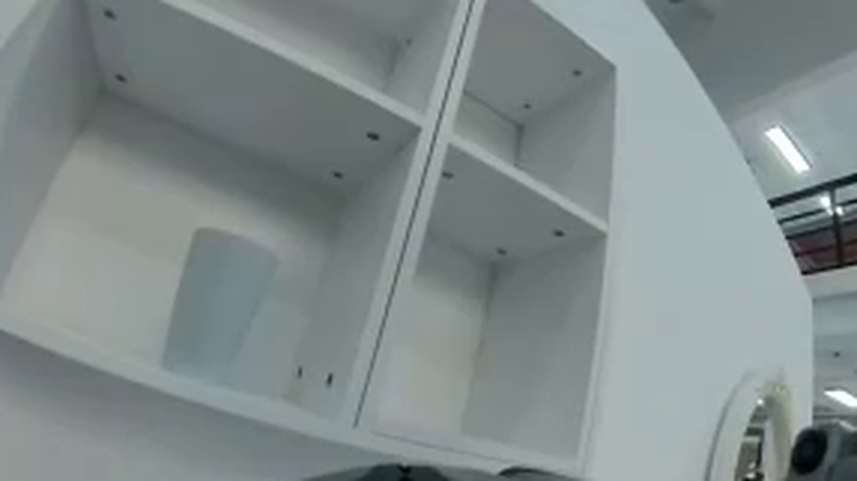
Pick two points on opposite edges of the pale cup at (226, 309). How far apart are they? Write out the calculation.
Physical size ≈ 7.1 cm
Edge pixels: (178, 296), (258, 319)
Apparent size = sqrt((258 - 178)^2 + (319 - 296)^2) = 83 px
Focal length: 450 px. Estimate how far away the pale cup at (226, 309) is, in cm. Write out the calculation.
Depth = focal length * physical size / apparent size = 450 * 7.1 / 83 = 38.5 cm
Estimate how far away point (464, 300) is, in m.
0.715
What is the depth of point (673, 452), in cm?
88.6
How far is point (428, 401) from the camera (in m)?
0.651
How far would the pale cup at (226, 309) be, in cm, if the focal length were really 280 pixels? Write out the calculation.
Depth = focal length * physical size / apparent size = 280 * 7.1 / 83 = 24.0 cm
